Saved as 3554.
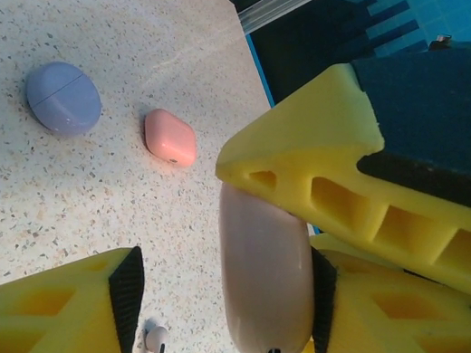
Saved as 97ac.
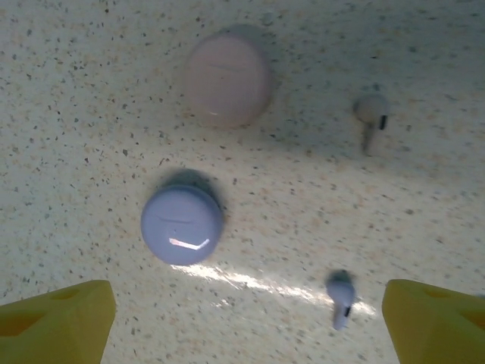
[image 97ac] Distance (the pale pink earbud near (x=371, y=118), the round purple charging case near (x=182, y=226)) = 12.1 centimeters
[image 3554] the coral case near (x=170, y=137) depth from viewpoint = 30.3 centimeters
